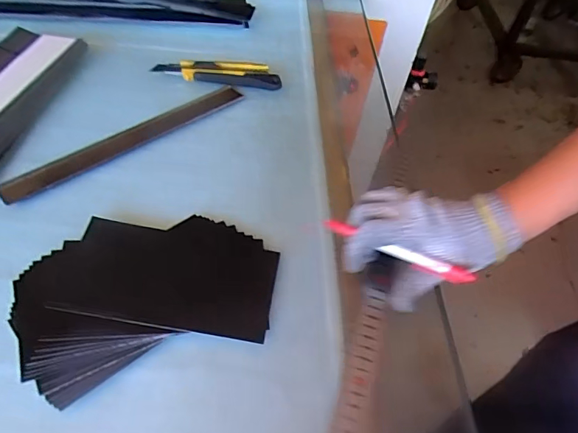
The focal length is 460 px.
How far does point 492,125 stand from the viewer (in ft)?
6.768

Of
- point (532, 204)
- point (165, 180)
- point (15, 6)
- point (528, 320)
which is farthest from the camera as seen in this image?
point (528, 320)

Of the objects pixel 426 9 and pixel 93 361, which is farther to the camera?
pixel 426 9

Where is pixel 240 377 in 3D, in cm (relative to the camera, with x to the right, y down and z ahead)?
(-3.8, 12.7, 36.0)

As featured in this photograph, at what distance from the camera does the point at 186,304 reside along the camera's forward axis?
0.386m

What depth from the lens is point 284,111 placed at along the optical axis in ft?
1.918

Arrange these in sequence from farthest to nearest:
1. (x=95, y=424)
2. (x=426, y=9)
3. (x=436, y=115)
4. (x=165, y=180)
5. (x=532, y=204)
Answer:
(x=436, y=115) → (x=426, y=9) → (x=165, y=180) → (x=532, y=204) → (x=95, y=424)

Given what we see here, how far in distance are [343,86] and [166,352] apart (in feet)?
2.715

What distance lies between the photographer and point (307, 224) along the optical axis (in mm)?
444

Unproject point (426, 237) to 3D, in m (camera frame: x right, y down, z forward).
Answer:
(0.117, 0.018, 0.389)

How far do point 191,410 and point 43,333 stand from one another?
0.134m

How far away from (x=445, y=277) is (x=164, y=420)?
0.826 feet

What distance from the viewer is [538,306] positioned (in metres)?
1.080

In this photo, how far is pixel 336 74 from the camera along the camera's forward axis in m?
1.027

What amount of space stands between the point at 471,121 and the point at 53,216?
1.901 meters

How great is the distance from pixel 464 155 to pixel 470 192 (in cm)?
16.3

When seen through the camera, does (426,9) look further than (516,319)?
No

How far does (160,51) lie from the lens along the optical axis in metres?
0.742

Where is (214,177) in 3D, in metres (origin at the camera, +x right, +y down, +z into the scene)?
(-0.081, -0.043, 0.496)

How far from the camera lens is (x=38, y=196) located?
1.508 feet

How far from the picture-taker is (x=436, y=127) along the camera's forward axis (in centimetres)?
186.7

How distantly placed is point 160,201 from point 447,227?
282mm

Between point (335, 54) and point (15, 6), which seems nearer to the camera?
point (15, 6)
